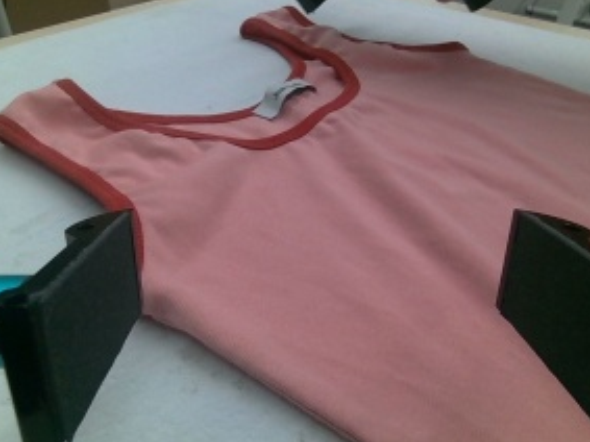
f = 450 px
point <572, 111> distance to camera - 306 mm
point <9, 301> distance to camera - 63 mm
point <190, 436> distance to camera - 122 mm
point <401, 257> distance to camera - 186 mm
